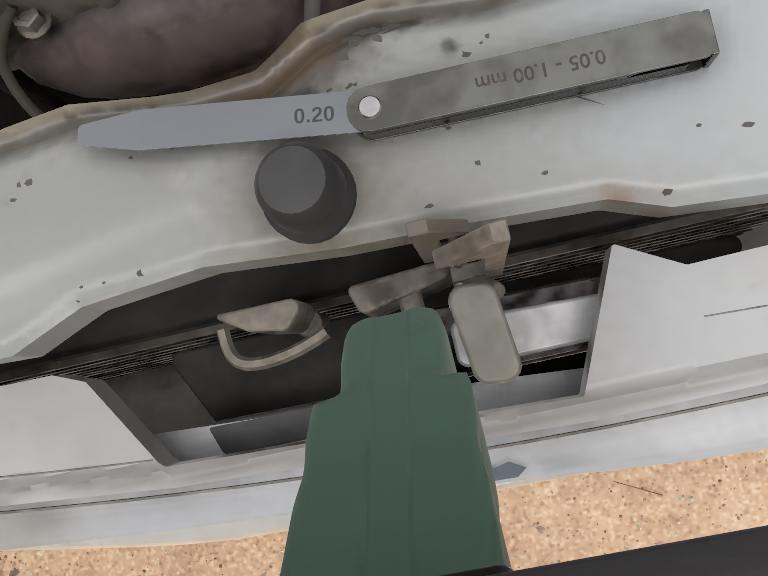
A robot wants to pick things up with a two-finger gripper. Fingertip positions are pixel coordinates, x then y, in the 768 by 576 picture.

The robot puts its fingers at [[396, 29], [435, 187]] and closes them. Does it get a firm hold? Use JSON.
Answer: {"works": true}

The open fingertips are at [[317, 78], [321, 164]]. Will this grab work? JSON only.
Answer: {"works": false, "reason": "blocked"}

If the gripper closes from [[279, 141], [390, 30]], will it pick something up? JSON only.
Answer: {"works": false, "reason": "finger_hits_object"}

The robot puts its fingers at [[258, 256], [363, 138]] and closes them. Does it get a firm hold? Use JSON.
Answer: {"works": true}

